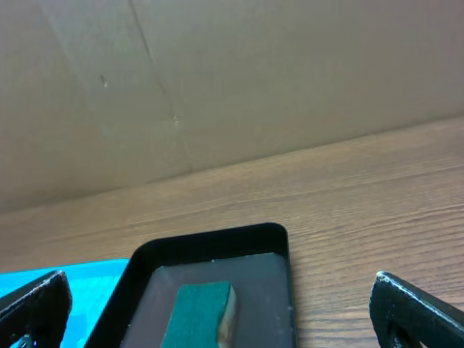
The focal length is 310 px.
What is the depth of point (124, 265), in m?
0.416
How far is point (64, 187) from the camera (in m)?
0.723
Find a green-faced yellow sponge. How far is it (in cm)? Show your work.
Location: (200, 325)
Opposite edges: (171, 314), (236, 314)
Size in the image = 236 - 171 = 65 px
Actual size ≈ 6.1 cm
Depth = focal length · actual size / size in the image = 310 · 6.1 / 65 = 29.1 cm
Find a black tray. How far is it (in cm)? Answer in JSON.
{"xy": [192, 259], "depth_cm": 39.5}
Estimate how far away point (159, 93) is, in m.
0.590
